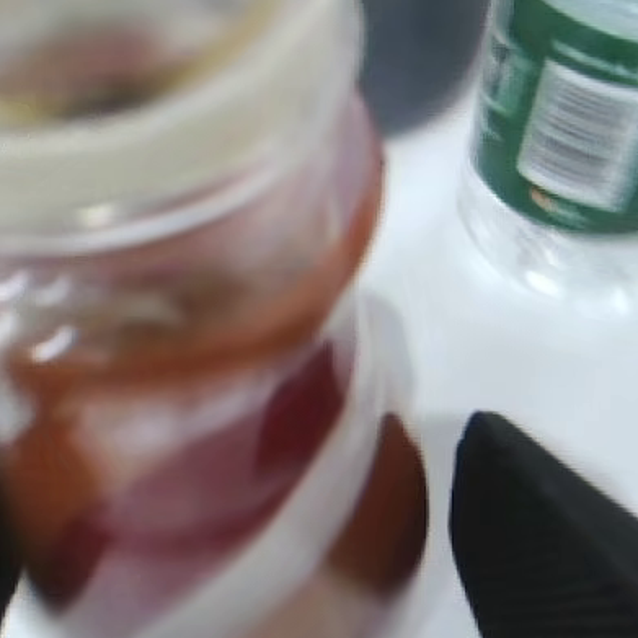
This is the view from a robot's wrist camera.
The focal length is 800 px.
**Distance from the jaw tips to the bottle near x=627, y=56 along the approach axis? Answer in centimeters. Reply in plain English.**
To be level with the bottle near x=627, y=56, the gripper must still advance 4.8 cm.

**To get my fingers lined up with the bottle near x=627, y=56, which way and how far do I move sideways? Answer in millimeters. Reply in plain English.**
The off-center distance of the bottle near x=627, y=56 from the gripper centerline is 70 mm right.

